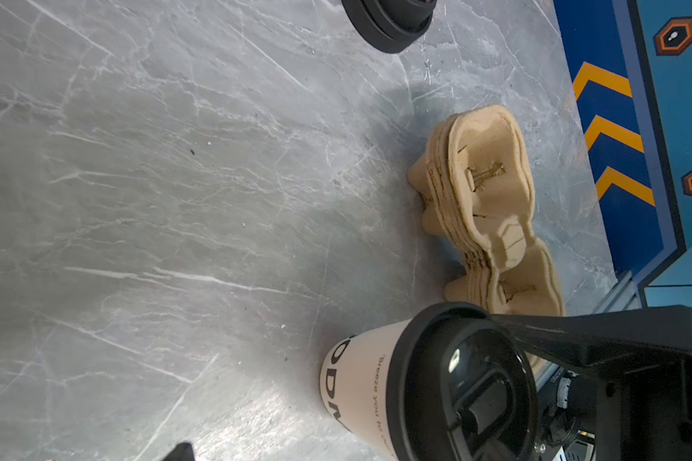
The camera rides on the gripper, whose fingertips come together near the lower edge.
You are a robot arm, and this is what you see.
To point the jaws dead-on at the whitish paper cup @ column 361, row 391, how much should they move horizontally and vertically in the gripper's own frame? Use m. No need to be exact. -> Right by 0.01 meters, down by 0.05 meters.
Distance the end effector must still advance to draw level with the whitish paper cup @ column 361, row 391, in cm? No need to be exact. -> 7 centimeters.
